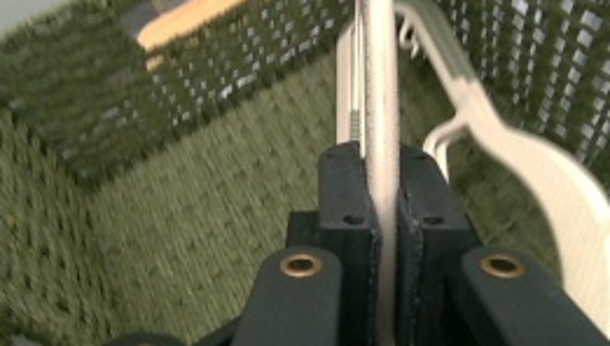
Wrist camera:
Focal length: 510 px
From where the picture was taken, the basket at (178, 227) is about 31.2 cm away.
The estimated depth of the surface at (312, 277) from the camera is 7.0 cm.
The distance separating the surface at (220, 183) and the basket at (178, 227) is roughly 3.7 cm.
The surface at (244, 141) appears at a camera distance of 33.2 cm.
